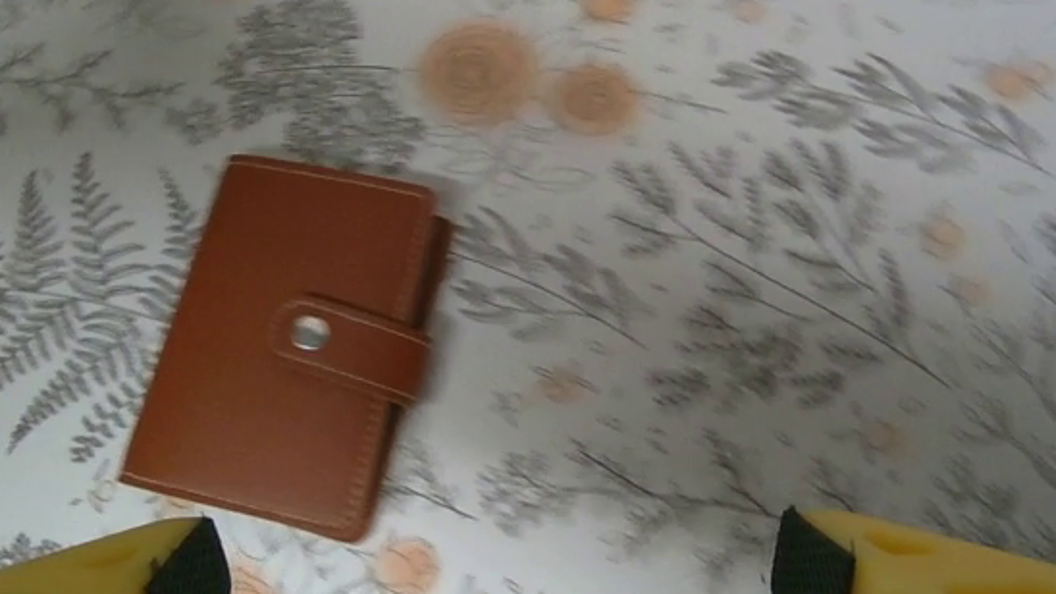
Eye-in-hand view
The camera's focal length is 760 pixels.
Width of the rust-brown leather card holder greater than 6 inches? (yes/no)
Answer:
No
